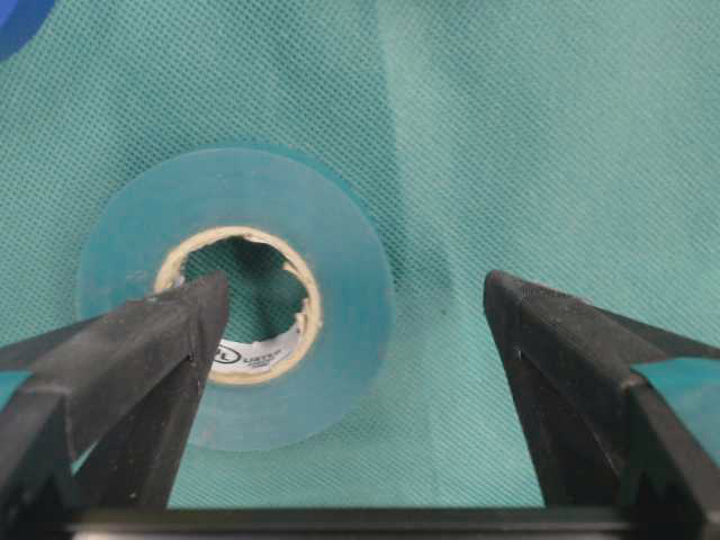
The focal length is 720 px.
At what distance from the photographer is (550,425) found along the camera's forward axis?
0.435 feet

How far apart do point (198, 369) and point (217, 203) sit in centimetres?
3.6

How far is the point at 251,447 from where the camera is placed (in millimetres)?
166

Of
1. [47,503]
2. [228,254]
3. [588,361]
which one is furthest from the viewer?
[228,254]

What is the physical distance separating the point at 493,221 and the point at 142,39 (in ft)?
0.303

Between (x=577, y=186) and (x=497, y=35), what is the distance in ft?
0.133

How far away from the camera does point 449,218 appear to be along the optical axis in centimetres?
17.4

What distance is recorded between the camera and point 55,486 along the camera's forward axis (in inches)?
3.46

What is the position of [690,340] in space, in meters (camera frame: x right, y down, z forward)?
(0.054, 0.012, 0.113)

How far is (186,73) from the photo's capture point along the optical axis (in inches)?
6.47

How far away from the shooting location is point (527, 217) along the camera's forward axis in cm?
17.4

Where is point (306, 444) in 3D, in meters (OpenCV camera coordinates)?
(-0.011, 0.048, 0.188)

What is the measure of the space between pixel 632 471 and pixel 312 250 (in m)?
0.083

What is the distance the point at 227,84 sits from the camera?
6.50 inches

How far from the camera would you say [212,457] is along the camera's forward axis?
0.189 meters

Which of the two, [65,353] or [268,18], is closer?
[65,353]

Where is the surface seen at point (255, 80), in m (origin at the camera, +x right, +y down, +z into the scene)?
(-0.022, -0.042, 0.165)

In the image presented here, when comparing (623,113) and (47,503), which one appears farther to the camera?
(623,113)

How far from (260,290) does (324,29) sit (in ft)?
0.209

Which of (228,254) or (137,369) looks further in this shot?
(228,254)

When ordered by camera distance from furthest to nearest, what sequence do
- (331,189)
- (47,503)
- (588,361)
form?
(331,189), (588,361), (47,503)

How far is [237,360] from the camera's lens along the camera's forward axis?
0.169m

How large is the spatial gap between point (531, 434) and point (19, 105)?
13.5 cm
